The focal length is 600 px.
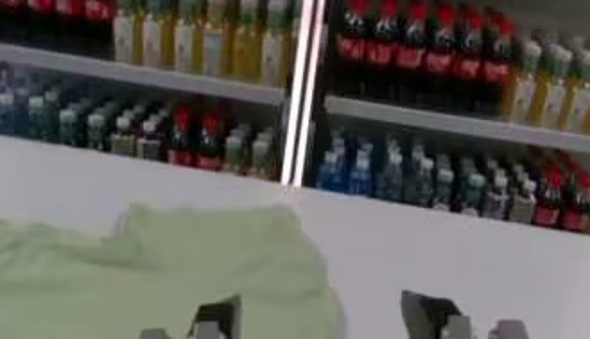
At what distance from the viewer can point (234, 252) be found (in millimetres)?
547

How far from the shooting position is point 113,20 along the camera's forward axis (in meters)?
1.51

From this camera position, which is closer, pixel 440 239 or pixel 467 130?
pixel 440 239

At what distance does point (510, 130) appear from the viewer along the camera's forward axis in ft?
4.69

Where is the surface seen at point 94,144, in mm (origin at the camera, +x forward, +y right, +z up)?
(1598, -520, 62)

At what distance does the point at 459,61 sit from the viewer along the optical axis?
1.44 metres

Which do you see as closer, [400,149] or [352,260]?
[352,260]

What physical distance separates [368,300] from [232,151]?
108.4 centimetres

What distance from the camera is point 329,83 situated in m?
1.46

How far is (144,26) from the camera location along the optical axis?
4.919ft

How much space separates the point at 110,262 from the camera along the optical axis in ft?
1.67

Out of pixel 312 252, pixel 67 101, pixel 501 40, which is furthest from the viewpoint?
pixel 67 101

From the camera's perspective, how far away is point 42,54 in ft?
4.95

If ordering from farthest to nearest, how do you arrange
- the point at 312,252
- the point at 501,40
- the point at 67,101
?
the point at 67,101 → the point at 501,40 → the point at 312,252

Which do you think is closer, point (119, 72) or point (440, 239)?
point (440, 239)

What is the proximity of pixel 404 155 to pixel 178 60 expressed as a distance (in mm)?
636

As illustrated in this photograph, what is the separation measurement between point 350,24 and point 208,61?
14.10 inches

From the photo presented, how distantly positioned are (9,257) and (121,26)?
1102mm

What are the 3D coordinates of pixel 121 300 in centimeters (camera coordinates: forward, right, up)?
(46.3, -13.4, -10.2)

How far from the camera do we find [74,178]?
0.66 metres

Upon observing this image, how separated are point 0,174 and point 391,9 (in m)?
1.04

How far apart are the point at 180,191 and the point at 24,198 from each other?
0.15m

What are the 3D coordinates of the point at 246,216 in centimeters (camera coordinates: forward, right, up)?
(61.0, -4.8, -4.8)
